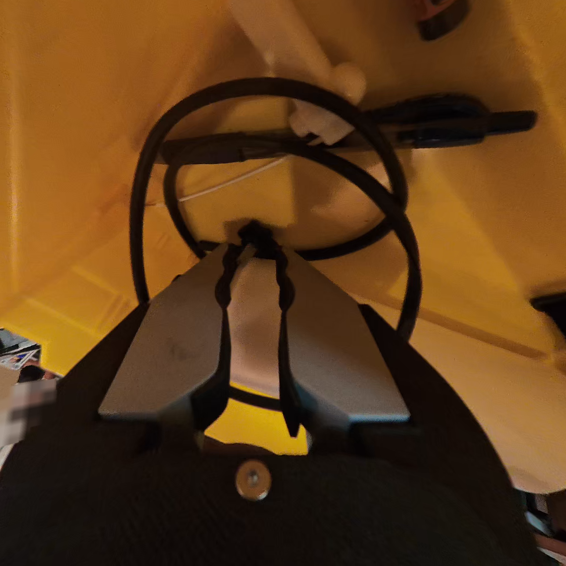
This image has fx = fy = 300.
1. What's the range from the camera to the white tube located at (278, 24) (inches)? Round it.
3
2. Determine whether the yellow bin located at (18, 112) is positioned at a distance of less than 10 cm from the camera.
Yes
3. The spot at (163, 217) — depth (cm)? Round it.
17
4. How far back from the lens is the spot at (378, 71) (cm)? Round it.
9
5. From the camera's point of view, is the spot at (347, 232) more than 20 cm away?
No
